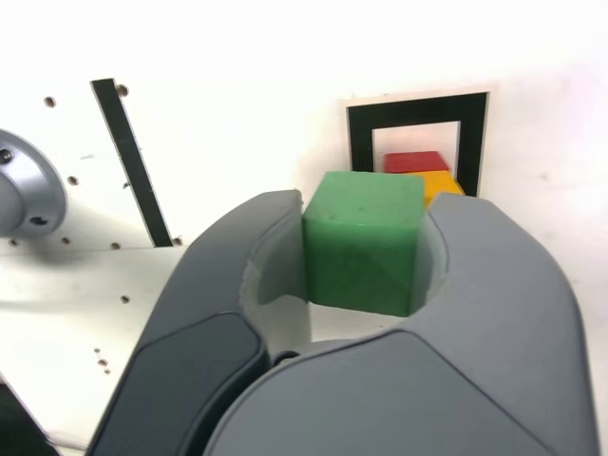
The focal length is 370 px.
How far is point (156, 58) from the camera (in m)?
0.267
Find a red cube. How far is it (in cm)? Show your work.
Position in the image: (406, 161)
Endpoints: (384, 164), (444, 160)
Span in pixels = √((444 − 384)² + (164 − 160)²) = 60 px
Actual span ≈ 4.1 cm
Distance = focal length × actual span ÷ span in pixels = 370 × 4.1 ÷ 60 = 25.3 cm
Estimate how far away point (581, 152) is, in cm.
26.7
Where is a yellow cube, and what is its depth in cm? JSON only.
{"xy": [438, 180], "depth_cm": 23.0}
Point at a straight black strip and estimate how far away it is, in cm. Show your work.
Position in the image: (104, 87)
Endpoints: (101, 80), (162, 246)
Span in pixels = √((162 − 101)² + (246 − 80)²) = 177 px
Actual span ≈ 14.7 cm
Distance = focal length × actual span ÷ span in pixels = 370 × 14.7 ÷ 177 = 30.7 cm
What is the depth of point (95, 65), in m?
0.274
